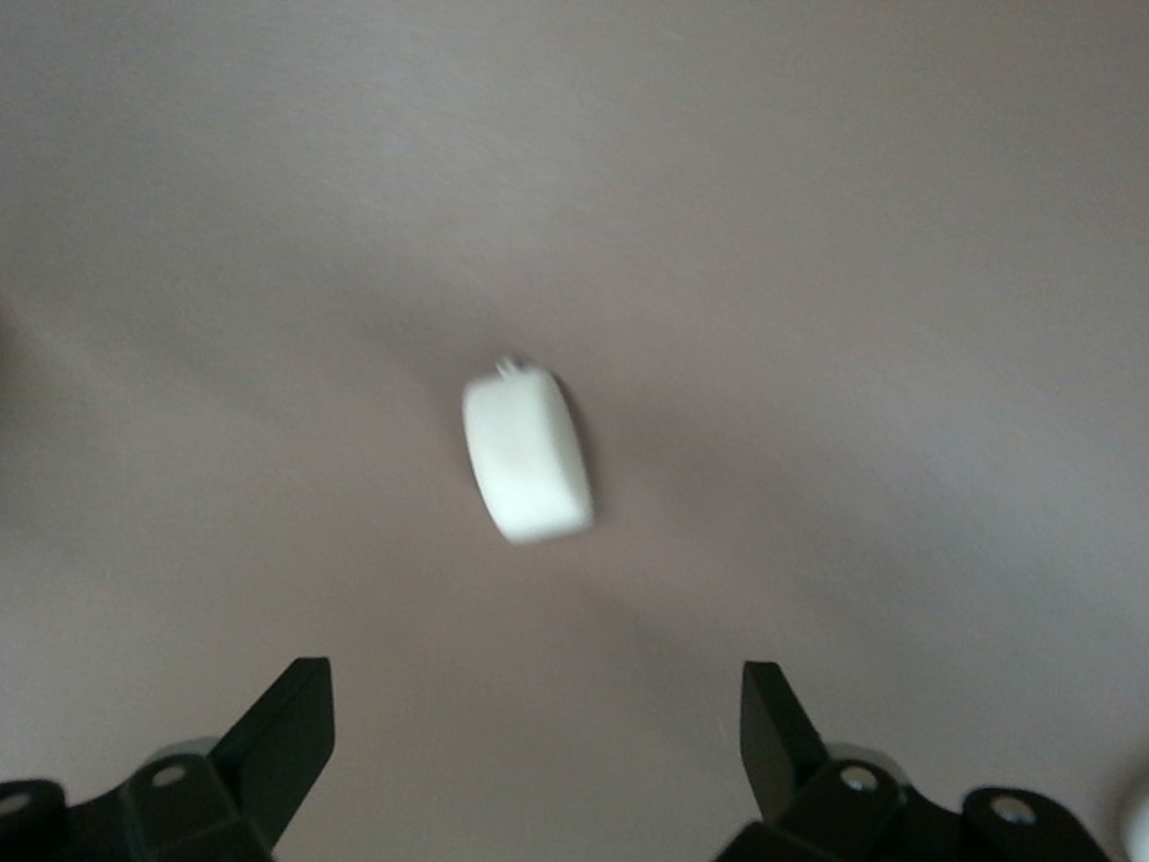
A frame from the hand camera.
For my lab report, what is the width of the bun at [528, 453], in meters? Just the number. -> 0.044
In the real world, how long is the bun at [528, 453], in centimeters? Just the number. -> 7.4
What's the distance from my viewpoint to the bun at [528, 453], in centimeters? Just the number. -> 25.4
